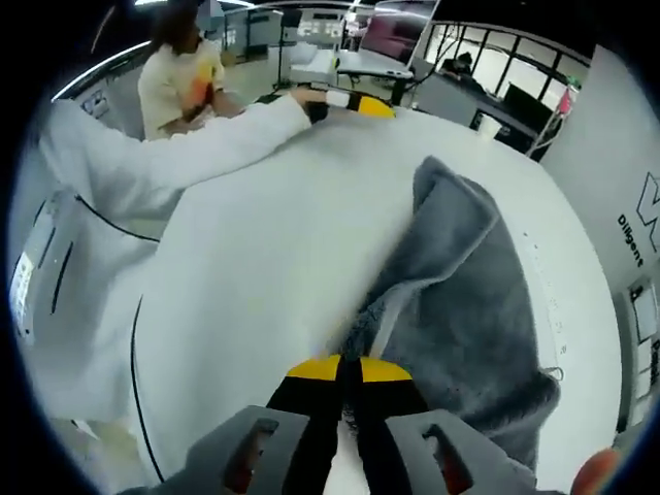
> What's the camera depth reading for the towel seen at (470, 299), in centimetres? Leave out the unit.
20.5
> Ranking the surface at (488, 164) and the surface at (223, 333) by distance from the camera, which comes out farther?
surface at (488, 164)
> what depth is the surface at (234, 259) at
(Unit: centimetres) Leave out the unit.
21.3
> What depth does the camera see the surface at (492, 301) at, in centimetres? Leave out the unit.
20.9
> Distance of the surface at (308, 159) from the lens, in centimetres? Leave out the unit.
31.9
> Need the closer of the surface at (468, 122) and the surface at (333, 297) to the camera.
surface at (333, 297)
